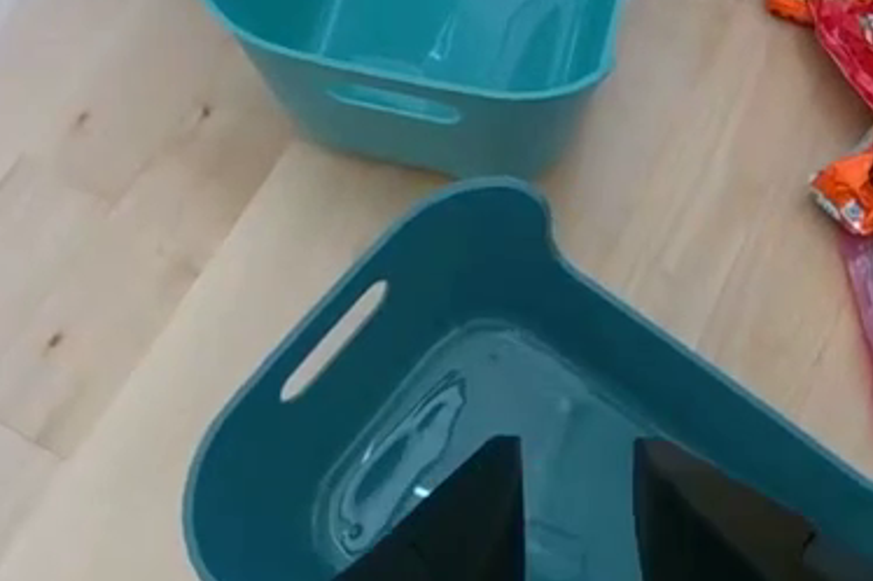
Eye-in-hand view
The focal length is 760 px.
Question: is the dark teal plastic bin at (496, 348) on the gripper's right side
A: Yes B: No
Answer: B

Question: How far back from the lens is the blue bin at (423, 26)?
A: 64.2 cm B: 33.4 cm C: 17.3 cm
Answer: B

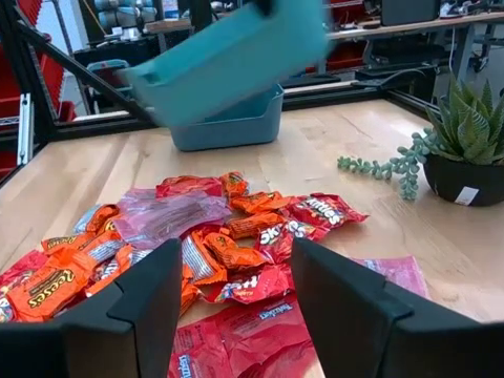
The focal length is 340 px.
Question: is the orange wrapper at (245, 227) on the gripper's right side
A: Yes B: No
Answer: A

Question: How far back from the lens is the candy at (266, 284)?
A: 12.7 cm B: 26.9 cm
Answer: B

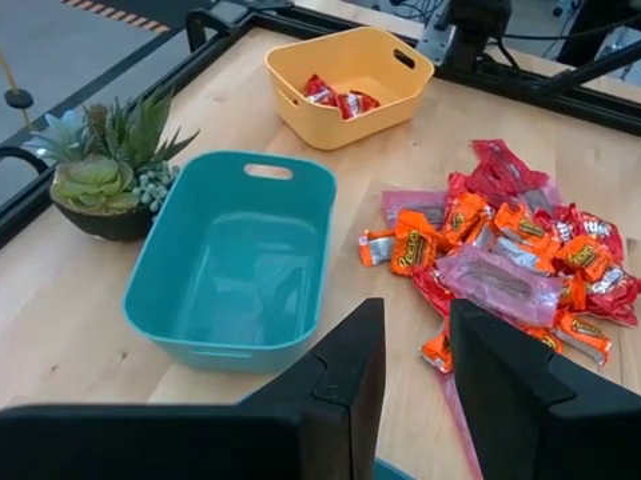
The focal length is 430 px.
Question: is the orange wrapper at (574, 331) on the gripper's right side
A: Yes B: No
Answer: A

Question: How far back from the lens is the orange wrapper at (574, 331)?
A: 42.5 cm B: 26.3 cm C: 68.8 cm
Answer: A

